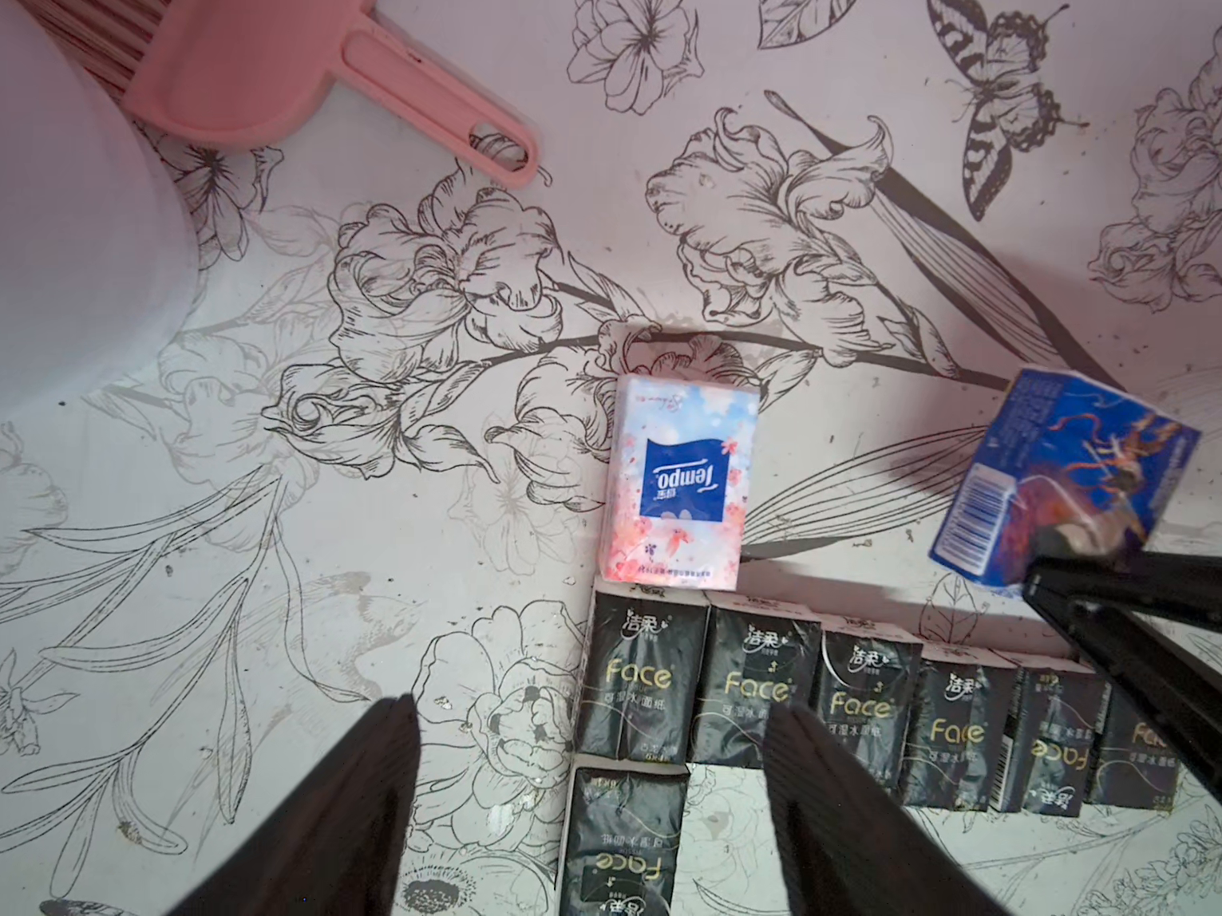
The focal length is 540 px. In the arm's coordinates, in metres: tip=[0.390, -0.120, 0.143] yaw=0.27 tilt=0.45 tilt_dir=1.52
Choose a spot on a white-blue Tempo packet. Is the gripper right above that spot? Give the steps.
White-blue Tempo packet: pixel (677, 488)
Where the gripper would land: (552, 541)
Gap right in the image ≈ 0.045 m
Gap up in the image ≈ 0.024 m
Image right, in the arm's axes = (cos(yaw), sin(yaw)) = (cos(0.27), sin(0.27)) = (0.964, 0.267)
Image up, in the arm's axes = (-sin(yaw), cos(yaw)) = (-0.267, 0.964)
Move = gap right · image right + gap up · image up = 0.045 · (0.964, 0.267) + 0.024 · (-0.267, 0.964) = (0.037, 0.035) m
New position = tip + move = (0.390, -0.120) + (0.037, 0.035) = (0.427, -0.085) m
Length of the move = √(0.037² + 0.035²) = 0.051 m
Lined up (within 0.02 m)? 0.051 ≥ 0.02, so no
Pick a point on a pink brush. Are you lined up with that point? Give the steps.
Pink brush: pixel (284, 59)
Where the gripper would land: (552, 541)
Gap right in the image ≈ -0.095 m
Gap up in the image ≈ 0.173 m
Image right, in the arm's axes = (cos(yaw), sin(yaw)) = (cos(0.27), sin(0.27)) = (0.964, 0.267)
Image up, in the arm's axes = (-sin(yaw), cos(yaw)) = (-0.267, 0.964)
Move = gap right · image right + gap up · image up = -0.095 · (0.964, 0.267) + 0.173 · (-0.267, 0.964) = (-0.138, 0.141) m
New position = tip + move = (0.390, -0.120) + (-0.138, 0.141) = (0.252, 0.021) m
Length of the move = √((-0.138)² + 0.141²) = 0.197 m
Lined up (within 0.02 m)? 0.197 ≥ 0.02, so no
